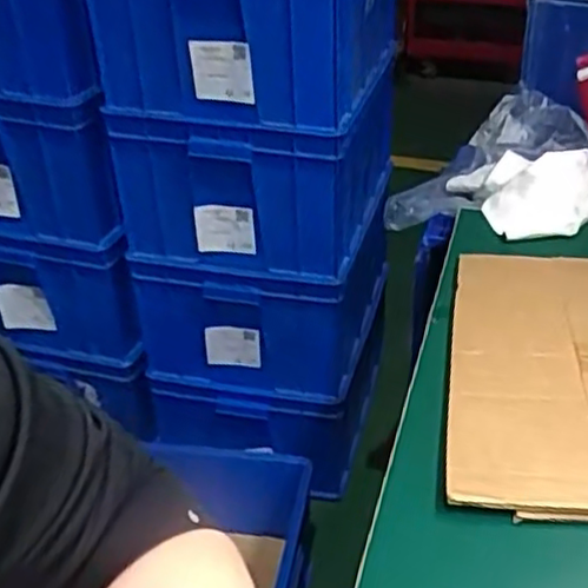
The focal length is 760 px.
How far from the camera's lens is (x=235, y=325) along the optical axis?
4.841ft

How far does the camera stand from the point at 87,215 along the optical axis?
1441mm

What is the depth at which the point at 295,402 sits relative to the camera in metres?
1.552

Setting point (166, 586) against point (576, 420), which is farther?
point (576, 420)

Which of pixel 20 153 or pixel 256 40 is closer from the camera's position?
pixel 256 40

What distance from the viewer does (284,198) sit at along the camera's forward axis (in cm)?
130.1

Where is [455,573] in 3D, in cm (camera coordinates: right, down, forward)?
(11.9, 20.4, 55.9)

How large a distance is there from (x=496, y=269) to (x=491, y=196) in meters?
0.166

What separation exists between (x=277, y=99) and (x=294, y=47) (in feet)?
0.277

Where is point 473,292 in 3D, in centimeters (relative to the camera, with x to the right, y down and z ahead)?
(19.9, -0.1, 82.3)

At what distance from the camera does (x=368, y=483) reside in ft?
5.575

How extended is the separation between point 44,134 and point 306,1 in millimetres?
539

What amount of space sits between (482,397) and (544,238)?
1.004 ft

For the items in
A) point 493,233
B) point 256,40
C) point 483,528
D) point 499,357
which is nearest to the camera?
point 483,528

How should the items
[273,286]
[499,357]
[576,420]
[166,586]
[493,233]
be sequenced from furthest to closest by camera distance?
[273,286]
[493,233]
[499,357]
[576,420]
[166,586]

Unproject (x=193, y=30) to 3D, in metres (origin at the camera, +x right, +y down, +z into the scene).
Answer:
(-0.150, -0.406, 1.173)

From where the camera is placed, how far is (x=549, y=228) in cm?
91.7

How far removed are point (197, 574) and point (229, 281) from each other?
1087mm

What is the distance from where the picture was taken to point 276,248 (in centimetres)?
135.2

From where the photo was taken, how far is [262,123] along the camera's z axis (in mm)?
1212

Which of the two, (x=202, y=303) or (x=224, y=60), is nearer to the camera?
(x=224, y=60)

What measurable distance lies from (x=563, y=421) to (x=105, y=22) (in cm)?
95.1

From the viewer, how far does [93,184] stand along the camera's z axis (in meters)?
1.401
